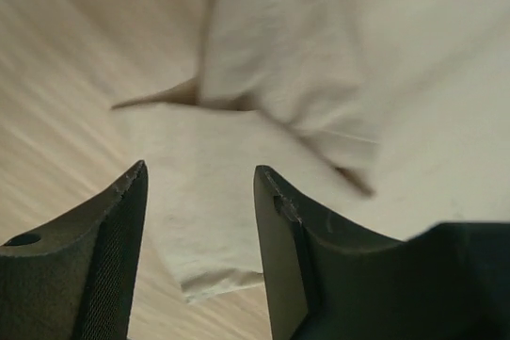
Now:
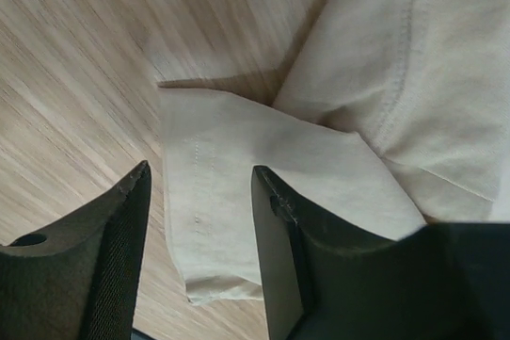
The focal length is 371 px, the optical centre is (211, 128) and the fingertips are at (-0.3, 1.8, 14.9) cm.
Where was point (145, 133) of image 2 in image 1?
[109, 148]
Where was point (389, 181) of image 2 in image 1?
[297, 144]
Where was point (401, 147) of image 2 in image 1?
[298, 117]
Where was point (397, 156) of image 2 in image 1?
[297, 124]
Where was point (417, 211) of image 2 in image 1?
[328, 165]
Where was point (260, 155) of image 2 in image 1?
[198, 146]
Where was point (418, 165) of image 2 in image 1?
[314, 127]
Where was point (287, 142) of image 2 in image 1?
[213, 130]
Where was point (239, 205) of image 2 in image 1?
[199, 196]
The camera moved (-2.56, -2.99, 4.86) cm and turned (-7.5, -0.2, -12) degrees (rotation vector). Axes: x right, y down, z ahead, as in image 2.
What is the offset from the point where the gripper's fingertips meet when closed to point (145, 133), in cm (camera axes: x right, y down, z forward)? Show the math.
Same point in image 1: (109, 148)
Lens distortion: small
Without the rotation = (109, 148) rotated by (7.5, 0.2, 12) degrees = (113, 78)
Shift in y = 78 - 133 = -55 px
Pixels from centre = 78 - 128 = -50 px
Depth = (focal length × move down - pixels from centre × move ahead) / shift = (371 × (-2.99) - (-50) × 4.86) / (-55) = (-1109.29 - (-243)) / (-55) = -866.29 / (-55) = 15.8 cm
Right of the camera = (x - centre x) × depth / focal length = (145 - 211) × 15.8 / 371 = -2.8 cm
Down from the camera = (y - centre y) × depth / focal length = (133 - 128) × 15.8 / 371 = 0.2 cm
Offset = (right, down, depth) - fingertips = (-2.8, 0.2, 15.8) - (-0.3, 1.8, 14.9) = (-2.5, -1.6, 0.9) cm
Would closing now pinch that exact spot? no
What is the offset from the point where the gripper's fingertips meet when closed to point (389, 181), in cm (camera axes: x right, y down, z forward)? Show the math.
Same point in image 1: (297, 144)
Lens distortion: small
Without the rotation = (297, 144) rotated by (7.5, 0.2, 12) degrees = (298, 113)
Shift in x = 298 - 389 = -91 px
Pixels from centre = 298 - 211 = 87 px
Depth = (focal length × move right - pixels from centre × move ahead) / shift = (371 × (-2.56) - 87 × 4.86) / (-91) = (-949.76 - 422.82) / (-91) = -1372.58 / (-91) = 15.1 cm
Right of the camera = (x - centre x) × depth / focal length = (389 - 211) × 15.1 / 371 = 7.2 cm
Down from the camera = (y - centre y) × depth / focal length = (181 - 128) × 15.1 / 371 = 2.2 cm
Offset = (right, down, depth) - fingertips = (7.2, 2.2, 15.1) - (-0.3, 1.8, 14.9) = (7.5, 0.4, 0.2) cm
Would closing now pinch that exact spot? no
